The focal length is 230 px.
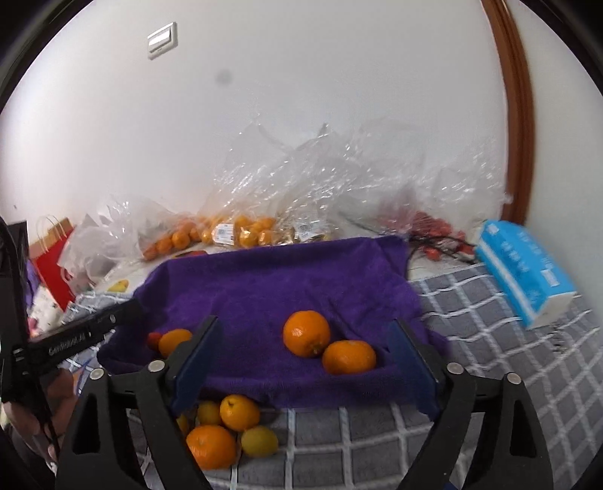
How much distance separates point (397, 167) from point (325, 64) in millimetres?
271

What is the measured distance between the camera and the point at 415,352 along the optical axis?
0.079m

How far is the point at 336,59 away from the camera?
317 millimetres

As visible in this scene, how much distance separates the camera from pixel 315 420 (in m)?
0.153

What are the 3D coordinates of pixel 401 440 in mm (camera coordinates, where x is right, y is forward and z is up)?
(72, 122, -138)

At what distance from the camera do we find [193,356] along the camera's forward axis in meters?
0.076

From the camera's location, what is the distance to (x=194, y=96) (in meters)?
0.362

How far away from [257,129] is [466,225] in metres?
0.392

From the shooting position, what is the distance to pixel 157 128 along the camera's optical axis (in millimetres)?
396

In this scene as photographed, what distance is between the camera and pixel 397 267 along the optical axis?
0.300 meters

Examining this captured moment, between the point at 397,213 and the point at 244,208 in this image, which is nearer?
the point at 397,213

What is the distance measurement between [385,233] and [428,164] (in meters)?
0.208

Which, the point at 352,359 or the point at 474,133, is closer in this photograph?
the point at 352,359

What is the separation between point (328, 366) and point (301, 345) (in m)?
0.031

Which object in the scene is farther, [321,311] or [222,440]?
[321,311]

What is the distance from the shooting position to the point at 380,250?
0.940 feet

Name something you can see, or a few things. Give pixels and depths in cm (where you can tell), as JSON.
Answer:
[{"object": "red paper bag", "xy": [53, 260]}, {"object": "blue tissue pack", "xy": [523, 271]}, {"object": "grey checked cloth", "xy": [489, 339], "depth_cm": 17.1}, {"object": "towel", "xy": [286, 279], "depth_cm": 30.9}, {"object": "yellow fruit", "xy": [259, 442], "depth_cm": 12.3}]

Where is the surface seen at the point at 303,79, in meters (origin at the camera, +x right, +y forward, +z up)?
(-0.004, 0.344, 0.334)
